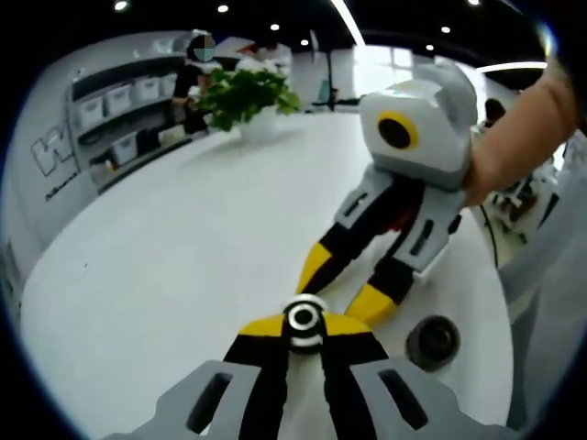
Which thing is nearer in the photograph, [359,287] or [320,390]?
[320,390]

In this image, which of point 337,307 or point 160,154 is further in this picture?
point 160,154

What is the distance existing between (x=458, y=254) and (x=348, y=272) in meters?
0.14

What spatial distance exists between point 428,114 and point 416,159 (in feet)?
0.11

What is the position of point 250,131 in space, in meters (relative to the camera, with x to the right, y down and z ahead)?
(-0.170, -0.321, 0.599)

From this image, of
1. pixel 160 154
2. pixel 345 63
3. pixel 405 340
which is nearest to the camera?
pixel 405 340

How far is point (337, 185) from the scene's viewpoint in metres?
0.31

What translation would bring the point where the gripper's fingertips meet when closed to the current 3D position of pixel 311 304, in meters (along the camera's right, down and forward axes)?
(0.004, -0.003, 0.013)

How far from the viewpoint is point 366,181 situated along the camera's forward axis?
0.500 ft

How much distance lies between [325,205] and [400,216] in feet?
0.41

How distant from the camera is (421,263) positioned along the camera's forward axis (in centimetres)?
9.7

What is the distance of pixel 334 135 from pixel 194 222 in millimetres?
563

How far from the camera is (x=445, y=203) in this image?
0.328 feet

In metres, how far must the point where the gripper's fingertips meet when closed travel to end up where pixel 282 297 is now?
0.04

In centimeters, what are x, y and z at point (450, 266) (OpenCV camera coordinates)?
(15.8, 4.3, 15.8)

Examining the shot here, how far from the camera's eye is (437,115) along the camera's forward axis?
0.07 m

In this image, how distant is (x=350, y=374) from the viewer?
5.0cm

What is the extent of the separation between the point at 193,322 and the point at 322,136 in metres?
0.66

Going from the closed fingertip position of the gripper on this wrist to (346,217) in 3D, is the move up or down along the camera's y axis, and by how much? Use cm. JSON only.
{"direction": "up", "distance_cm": 6.4}

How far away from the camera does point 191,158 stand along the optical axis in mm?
596

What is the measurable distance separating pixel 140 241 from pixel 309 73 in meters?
5.21

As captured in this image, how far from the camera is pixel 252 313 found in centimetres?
14.4

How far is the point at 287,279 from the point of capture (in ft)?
0.56

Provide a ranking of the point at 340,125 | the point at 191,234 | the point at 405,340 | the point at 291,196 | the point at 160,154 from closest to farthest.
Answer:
the point at 405,340, the point at 191,234, the point at 291,196, the point at 340,125, the point at 160,154

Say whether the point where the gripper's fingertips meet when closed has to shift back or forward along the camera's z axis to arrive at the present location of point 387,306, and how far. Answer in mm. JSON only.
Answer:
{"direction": "back", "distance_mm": 20}

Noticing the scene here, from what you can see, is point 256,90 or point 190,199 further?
point 256,90

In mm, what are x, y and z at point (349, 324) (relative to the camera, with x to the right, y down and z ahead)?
(24, 49, 86)
